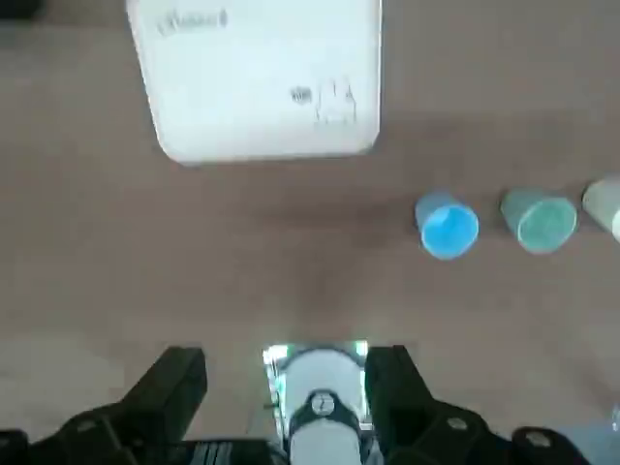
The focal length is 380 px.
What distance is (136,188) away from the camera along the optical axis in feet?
1.841

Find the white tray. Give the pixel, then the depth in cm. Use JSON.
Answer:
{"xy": [242, 93], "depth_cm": 50.2}

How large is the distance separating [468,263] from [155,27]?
1.870 feet

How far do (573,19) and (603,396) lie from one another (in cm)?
72.0

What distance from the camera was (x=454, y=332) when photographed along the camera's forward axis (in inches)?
26.99

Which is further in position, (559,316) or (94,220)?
(559,316)

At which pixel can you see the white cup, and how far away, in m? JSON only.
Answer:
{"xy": [604, 206], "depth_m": 0.521}

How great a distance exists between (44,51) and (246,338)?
526 mm

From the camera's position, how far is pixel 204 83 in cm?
49.5

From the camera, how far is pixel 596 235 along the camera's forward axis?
598 millimetres

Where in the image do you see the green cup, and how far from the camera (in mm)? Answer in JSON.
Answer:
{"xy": [538, 220], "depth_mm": 530}

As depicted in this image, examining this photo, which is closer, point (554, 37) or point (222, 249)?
point (554, 37)

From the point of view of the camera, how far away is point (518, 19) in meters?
0.463

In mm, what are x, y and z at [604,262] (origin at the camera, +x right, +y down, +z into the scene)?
(485, 43, 619)

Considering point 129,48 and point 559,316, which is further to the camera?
point 559,316

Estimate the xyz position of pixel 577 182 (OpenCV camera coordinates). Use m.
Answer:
(0.398, -0.081, 0.558)

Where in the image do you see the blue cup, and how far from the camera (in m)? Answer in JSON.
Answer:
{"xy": [446, 224], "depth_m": 0.525}

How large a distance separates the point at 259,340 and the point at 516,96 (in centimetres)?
56.9

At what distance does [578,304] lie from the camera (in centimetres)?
65.9

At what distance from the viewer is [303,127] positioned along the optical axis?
1.711 feet

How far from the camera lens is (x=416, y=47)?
0.478 metres
